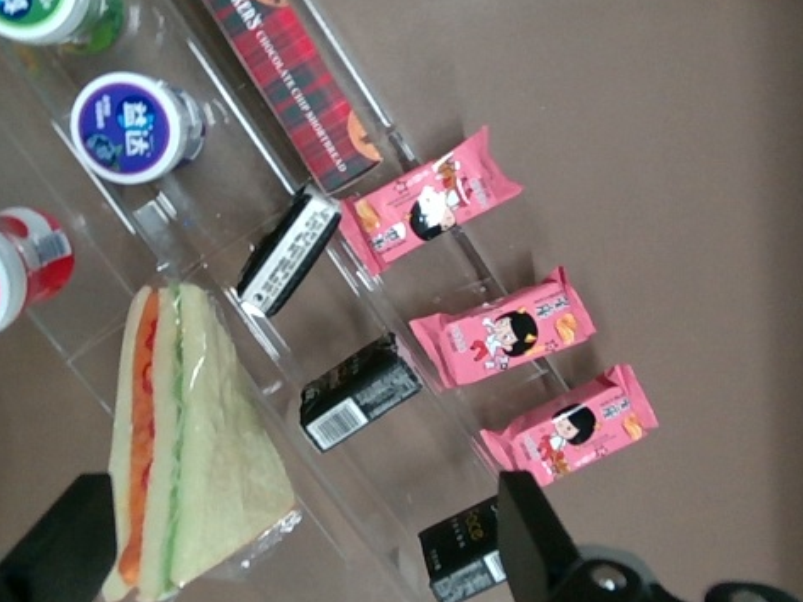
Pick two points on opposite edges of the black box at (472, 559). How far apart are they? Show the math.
True size ≈ 4.9 cm
Edges: (452, 517), (486, 589)
Apparent size = √((486 - 452)² + (589 - 517)²) = 80 px
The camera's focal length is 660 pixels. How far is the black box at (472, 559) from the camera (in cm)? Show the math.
Distance from the camera = focal length · true size / apparent size = 660 · 4.9 / 80 = 40.4 cm
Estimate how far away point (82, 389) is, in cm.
51.8
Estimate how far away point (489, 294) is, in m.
0.524
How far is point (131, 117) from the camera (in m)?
0.321
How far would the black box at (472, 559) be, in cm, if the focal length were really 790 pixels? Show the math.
Distance from the camera = focal length · true size / apparent size = 790 · 4.9 / 80 = 48.4 cm
